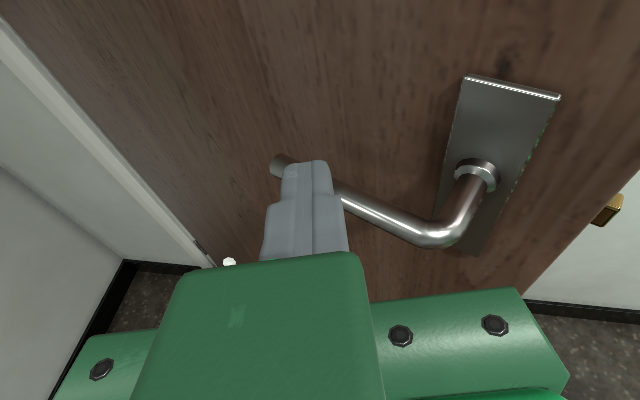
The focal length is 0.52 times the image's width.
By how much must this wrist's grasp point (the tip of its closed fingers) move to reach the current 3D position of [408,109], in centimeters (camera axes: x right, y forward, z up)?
(5.7, 4.2, 4.7)

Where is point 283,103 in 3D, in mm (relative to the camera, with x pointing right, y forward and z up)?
(-29, 267, 76)

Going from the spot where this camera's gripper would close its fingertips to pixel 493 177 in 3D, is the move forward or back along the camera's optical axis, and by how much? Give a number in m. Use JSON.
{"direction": "forward", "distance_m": 0.029}

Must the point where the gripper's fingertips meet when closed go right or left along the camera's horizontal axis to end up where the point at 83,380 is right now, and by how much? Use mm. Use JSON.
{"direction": "left", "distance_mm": 43}

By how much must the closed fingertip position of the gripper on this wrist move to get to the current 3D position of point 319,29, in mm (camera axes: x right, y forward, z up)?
(4, 36, 92)

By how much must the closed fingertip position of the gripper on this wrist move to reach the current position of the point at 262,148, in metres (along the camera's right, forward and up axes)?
(-0.054, 0.187, 0.046)

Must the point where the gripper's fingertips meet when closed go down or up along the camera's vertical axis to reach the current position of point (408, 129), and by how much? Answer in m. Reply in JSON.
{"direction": "up", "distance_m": 0.038}

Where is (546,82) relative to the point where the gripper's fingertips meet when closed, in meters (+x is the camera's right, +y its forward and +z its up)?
(0.102, -0.012, 0.044)

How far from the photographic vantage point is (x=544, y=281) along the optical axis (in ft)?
3.06

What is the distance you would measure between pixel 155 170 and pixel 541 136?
0.69 m

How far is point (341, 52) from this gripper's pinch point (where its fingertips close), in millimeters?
90

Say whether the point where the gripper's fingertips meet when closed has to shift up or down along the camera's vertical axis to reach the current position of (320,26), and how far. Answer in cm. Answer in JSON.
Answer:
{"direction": "up", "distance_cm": 9.2}

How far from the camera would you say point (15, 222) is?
94.1cm

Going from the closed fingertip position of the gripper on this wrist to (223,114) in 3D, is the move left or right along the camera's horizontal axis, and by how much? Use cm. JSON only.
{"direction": "left", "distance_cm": 9.2}

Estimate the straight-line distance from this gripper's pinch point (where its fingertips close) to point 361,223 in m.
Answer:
0.19

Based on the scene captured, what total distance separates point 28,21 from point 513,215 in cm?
63.9

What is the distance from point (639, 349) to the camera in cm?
100.0

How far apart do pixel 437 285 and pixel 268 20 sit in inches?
11.11

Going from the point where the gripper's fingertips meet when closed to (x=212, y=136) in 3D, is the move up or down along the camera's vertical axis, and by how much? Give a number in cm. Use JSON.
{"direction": "up", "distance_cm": 6.8}

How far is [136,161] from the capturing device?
28.88 inches
